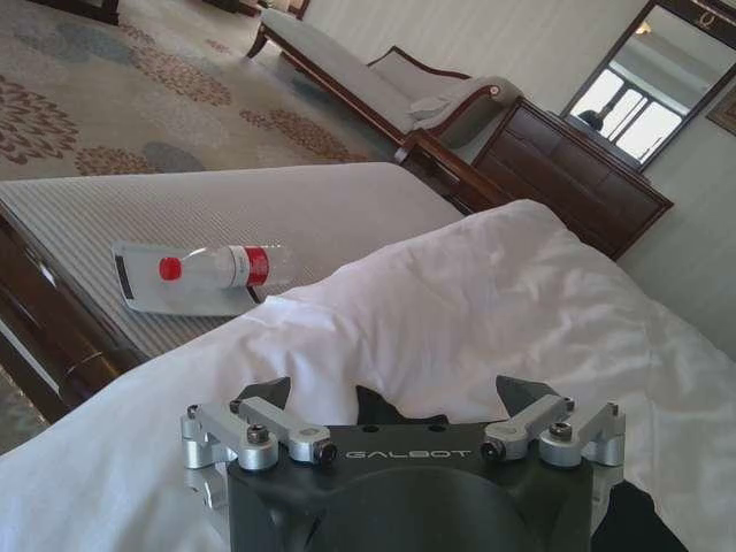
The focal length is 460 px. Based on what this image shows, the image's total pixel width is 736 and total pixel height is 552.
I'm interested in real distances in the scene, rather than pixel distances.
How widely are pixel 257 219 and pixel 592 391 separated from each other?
666 mm

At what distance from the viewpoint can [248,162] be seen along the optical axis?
2103 millimetres

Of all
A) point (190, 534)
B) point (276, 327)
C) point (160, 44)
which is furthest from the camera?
point (160, 44)

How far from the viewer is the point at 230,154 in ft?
6.797

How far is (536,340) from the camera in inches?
28.70

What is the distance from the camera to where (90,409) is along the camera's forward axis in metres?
0.268

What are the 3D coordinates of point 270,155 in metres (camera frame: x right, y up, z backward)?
(-0.507, 0.641, -2.293)

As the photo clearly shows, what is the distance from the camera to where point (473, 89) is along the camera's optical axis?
2.799m

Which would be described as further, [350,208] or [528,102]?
[528,102]

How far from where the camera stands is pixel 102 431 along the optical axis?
25.4 cm

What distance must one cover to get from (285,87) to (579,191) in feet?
7.154

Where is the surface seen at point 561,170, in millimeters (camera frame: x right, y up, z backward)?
(1230, 718, -2909)

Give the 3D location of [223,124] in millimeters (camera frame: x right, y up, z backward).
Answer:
(-737, 789, -2261)

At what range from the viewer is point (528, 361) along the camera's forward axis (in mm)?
668

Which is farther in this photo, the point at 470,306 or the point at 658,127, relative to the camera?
the point at 658,127

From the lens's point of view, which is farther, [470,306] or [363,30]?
[363,30]

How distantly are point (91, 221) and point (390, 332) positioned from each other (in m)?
0.479

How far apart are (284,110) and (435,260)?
8.480 ft

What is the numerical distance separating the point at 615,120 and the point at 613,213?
74.5 centimetres

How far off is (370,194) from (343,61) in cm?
240.5

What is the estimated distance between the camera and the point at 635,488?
510mm

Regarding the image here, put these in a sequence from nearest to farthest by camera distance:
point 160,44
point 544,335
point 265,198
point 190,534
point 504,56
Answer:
1. point 190,534
2. point 544,335
3. point 265,198
4. point 160,44
5. point 504,56

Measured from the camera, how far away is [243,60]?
129.81 inches
